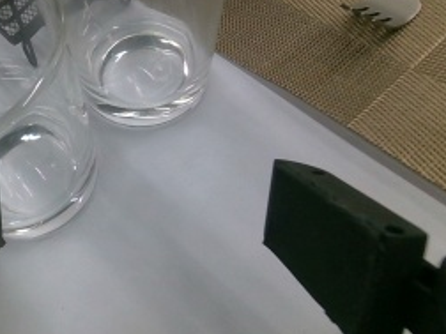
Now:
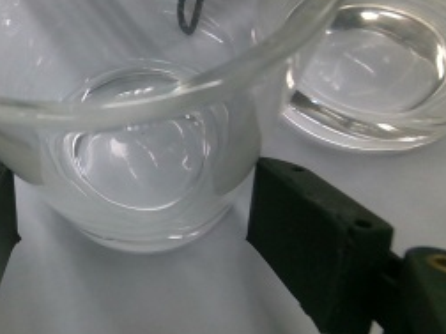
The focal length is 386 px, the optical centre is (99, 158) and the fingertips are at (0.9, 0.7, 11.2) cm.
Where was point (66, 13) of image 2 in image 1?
out of view
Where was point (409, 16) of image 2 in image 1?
[164, 36]
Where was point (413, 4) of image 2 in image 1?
[162, 28]
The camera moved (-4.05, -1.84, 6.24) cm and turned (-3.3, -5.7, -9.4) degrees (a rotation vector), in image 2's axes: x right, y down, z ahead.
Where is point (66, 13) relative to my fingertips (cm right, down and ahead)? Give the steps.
Same point in image 1: out of view, so can't triangulate
Estimated depth ≈ 17.3 cm
Right of the camera = (x - centre x) × depth / focal length = (66 - 99) × 17.3 / 386 = -1.5 cm
Down from the camera = (y - centre y) × depth / focal length = (13 - 158) × 17.3 / 386 = -6.5 cm
Offset = (right, down, depth) - fingertips = (-1.5, -6.5, 17.3) - (0.9, 0.7, 11.2) = (-2.4, -7.2, 6.1) cm
Between the fingers? no
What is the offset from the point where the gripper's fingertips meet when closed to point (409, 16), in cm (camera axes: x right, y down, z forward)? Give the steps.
Same point in image 1: (164, 36)
Lens distortion: small
With the camera's turn undone = (164, 36) rotated by (3.3, 5.7, 9.4) degrees = (228, 24)
Disparity in x = 228 - 409 = -181 px
Pixels from centre = 228 - 99 = 129 px
Depth = (focal length × move right - pixels from centre × move ahead) / disparity = (386 × (-4.05) - 129 × 6.24) / (-181) = (-1563.3 - 804.96) / (-181) = -2368.26 / (-181) = 13.1 cm
Right of the camera ≈ 10.7 cm
Down from the camera ≈ -4.8 cm
Offset = (right, down, depth) - fingertips = (10.7, -4.8, 13.1) - (0.9, 0.7, 11.2) = (9.8, -5.5, 1.9) cm
Between the fingers? no
